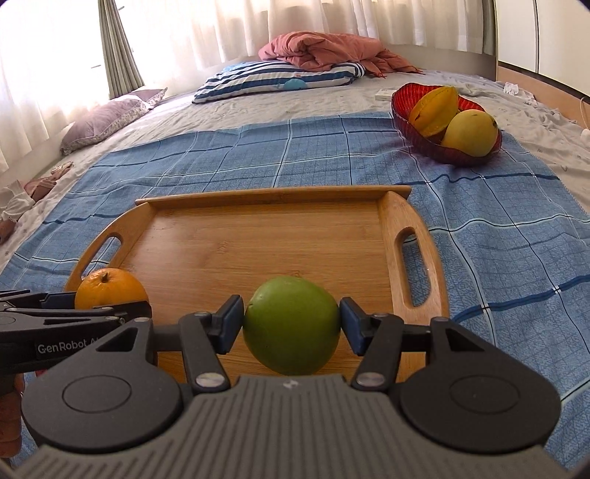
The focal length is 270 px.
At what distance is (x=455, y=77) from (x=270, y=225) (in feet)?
4.29

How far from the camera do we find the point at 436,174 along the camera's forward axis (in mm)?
344

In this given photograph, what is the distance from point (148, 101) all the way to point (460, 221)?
1.60m

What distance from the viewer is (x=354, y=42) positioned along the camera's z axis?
3.212ft

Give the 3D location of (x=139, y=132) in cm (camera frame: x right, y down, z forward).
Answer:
(-58.5, -39.5, 89.1)

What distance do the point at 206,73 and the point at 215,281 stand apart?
1588mm

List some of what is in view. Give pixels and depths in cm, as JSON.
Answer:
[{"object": "red bowl", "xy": [402, 111], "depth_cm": 42.8}, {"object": "green fruit", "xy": [291, 324], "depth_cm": 11.5}]

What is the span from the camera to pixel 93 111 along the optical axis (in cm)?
103.8

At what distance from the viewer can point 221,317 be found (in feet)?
0.34

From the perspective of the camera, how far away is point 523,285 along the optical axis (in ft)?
0.62

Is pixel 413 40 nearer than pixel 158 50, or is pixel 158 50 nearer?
pixel 413 40

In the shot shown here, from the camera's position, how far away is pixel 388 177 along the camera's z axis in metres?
0.36

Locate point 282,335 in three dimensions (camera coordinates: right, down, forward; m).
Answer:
(-0.004, 0.044, 0.115)

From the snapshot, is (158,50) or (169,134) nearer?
(169,134)

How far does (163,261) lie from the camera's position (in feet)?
0.92

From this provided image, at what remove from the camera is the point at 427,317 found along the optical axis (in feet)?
0.55

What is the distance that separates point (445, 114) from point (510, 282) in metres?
0.31

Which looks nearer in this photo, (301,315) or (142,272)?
(301,315)
